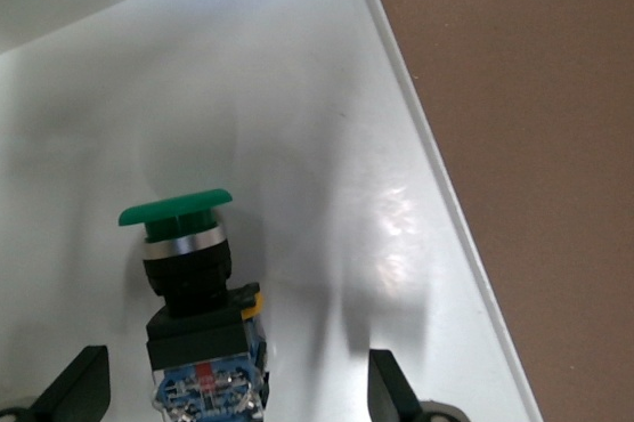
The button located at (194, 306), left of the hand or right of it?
Left.
